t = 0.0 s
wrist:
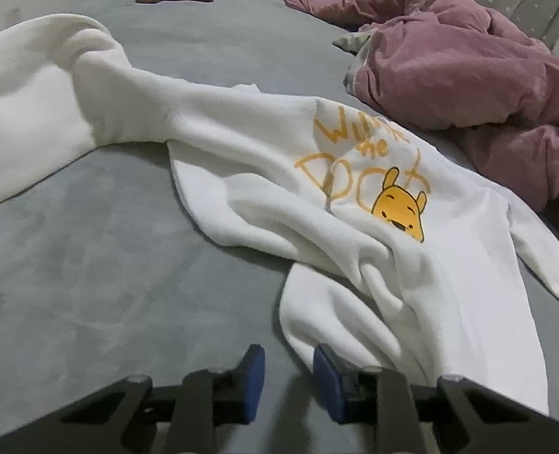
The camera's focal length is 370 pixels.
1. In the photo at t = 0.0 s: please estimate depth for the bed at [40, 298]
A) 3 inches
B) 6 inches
B
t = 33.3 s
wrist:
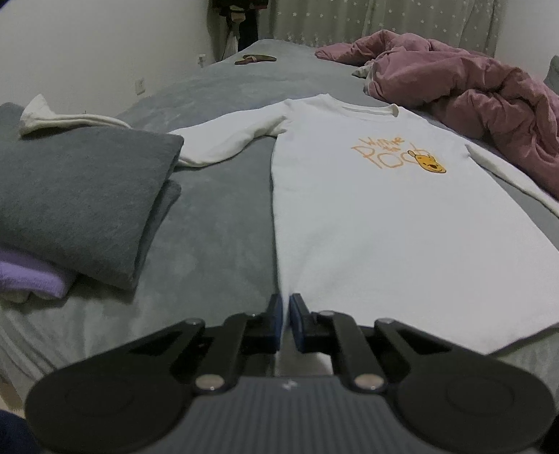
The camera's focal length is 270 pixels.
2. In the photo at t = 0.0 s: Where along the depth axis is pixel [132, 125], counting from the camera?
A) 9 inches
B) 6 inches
A
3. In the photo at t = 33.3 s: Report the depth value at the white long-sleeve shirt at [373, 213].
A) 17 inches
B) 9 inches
B
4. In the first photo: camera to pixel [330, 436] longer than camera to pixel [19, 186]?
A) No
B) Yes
A
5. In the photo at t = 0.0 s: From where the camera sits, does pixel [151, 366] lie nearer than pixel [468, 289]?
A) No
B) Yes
B
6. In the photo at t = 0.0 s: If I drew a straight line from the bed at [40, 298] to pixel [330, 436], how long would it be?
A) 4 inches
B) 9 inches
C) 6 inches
C
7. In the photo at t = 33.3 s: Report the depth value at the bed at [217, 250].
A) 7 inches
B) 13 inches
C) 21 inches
A
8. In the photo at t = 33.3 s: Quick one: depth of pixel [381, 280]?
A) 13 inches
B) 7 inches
B
